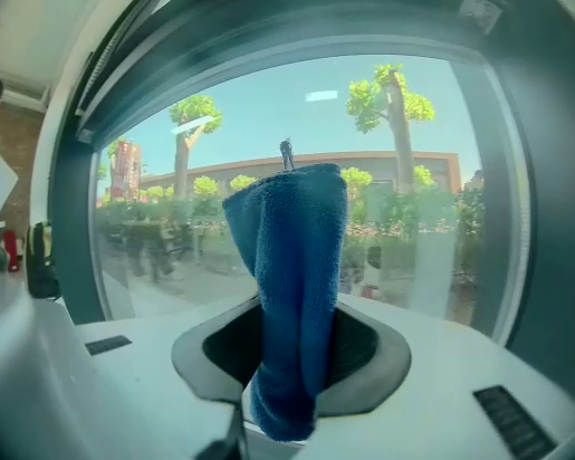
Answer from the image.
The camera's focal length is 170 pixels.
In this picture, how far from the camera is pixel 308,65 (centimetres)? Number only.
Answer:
15.2
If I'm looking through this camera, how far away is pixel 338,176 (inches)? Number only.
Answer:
3.2
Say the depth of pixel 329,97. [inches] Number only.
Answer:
6.4
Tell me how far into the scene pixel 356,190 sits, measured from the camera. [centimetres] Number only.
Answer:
18.1
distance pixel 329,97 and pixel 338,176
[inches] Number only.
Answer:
6.1
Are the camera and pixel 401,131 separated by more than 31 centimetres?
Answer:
no
